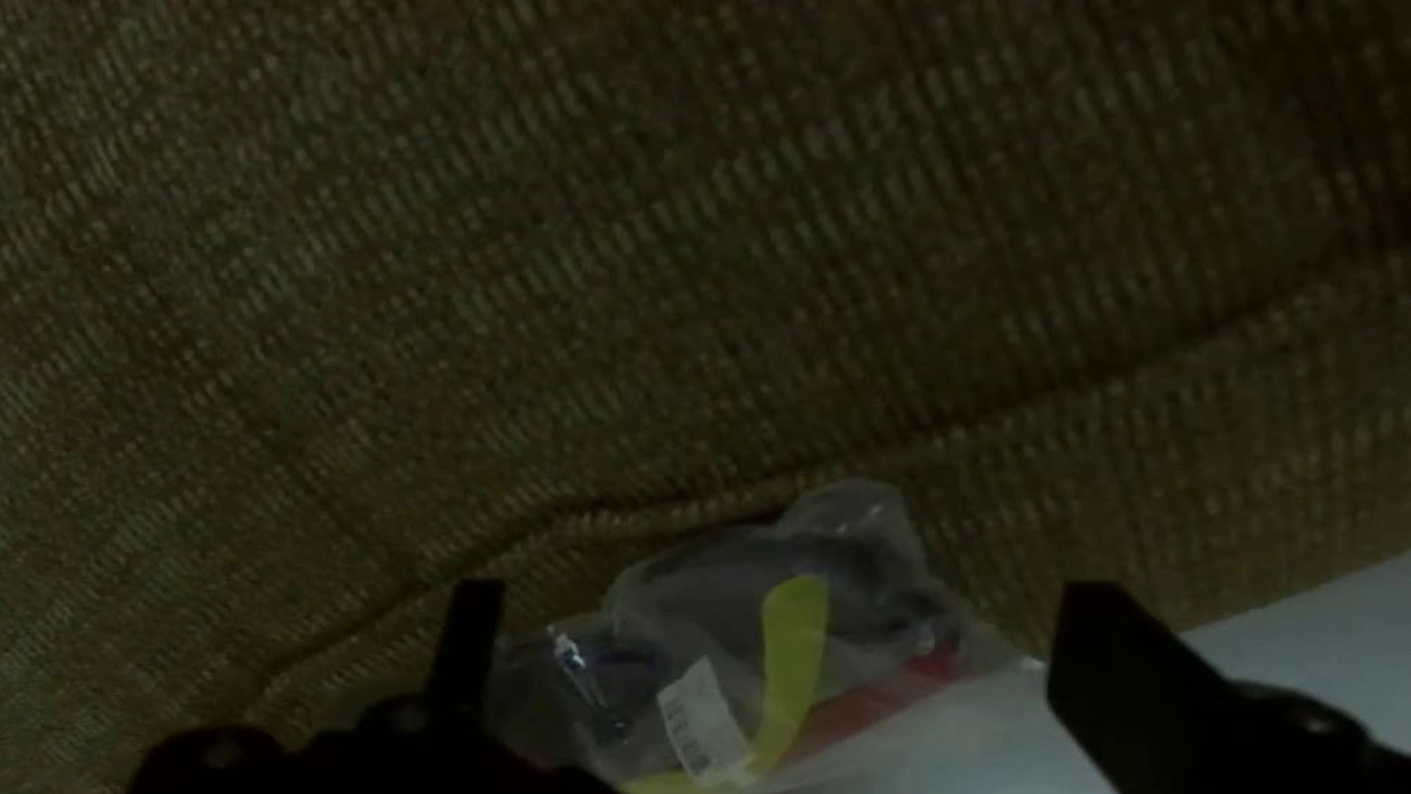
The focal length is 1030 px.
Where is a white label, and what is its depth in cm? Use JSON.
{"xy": [708, 742], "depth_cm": 21.5}
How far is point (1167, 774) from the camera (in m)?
0.130
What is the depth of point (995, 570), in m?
0.195
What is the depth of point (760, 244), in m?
0.162
